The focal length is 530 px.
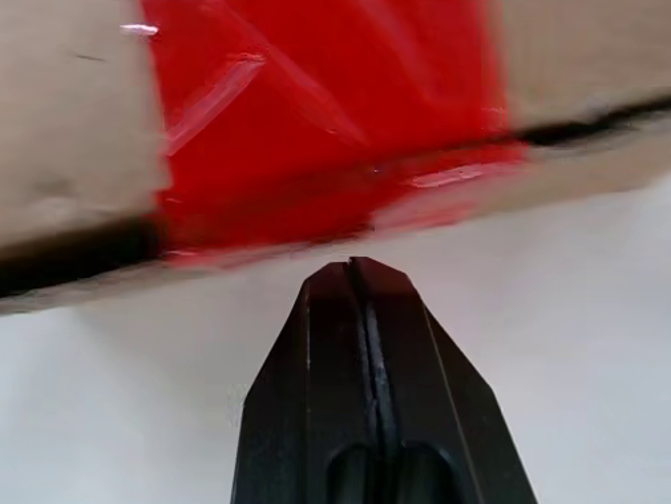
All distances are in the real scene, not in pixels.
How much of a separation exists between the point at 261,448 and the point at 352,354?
0.052 feet

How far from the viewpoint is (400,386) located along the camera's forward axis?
0.064 m

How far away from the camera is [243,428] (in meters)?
0.063

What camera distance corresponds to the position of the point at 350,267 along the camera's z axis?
8.0cm

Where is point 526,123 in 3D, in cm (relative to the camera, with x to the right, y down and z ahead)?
(2.3, -1.6, 6.3)

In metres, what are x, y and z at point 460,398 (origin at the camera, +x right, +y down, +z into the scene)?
(0.015, 0.018, 0.064)

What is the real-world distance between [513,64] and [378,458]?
0.049 meters

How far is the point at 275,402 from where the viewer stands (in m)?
0.065

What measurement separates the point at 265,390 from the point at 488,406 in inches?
1.09

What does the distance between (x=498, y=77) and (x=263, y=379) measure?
48 millimetres

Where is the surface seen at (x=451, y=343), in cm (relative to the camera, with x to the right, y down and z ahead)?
(1.5, 1.2, 7.0)

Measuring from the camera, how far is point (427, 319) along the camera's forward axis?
0.237 feet

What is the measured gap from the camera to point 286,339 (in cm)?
7.1

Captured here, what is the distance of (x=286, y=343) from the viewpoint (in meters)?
0.071

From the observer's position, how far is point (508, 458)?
60 mm

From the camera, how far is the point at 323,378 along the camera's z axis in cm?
6.4
